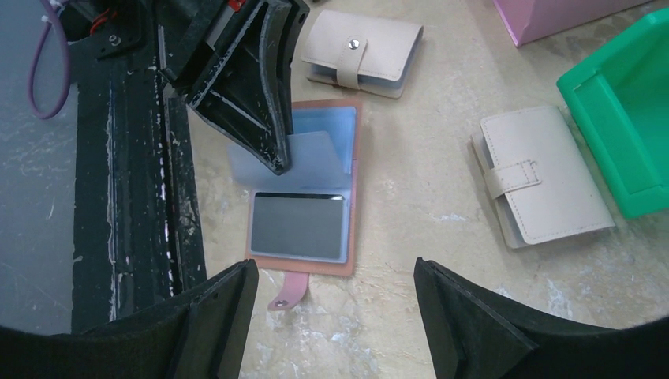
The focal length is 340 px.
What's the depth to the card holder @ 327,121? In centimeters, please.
31.2 centimetres
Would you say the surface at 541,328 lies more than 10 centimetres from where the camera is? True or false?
false
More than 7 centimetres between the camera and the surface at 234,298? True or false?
true
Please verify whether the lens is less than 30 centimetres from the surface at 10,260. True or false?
false
